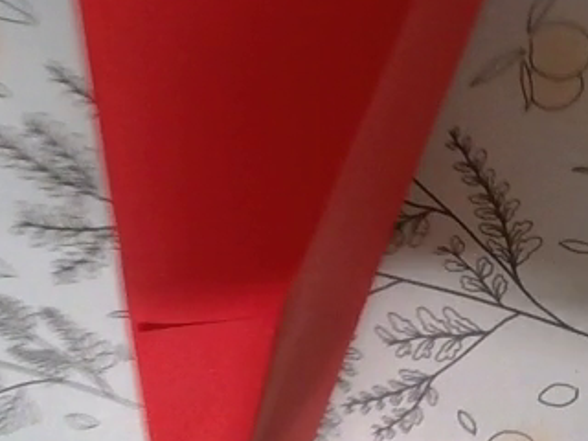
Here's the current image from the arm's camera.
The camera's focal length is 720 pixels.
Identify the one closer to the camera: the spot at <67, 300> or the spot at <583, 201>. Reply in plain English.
The spot at <583, 201> sits closer.
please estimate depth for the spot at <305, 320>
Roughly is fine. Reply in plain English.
Estimated at 5 in.
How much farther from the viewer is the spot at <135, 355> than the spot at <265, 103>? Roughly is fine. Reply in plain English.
1 in, approximately.
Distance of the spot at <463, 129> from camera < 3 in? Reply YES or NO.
NO
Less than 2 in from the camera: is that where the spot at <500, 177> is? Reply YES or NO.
NO
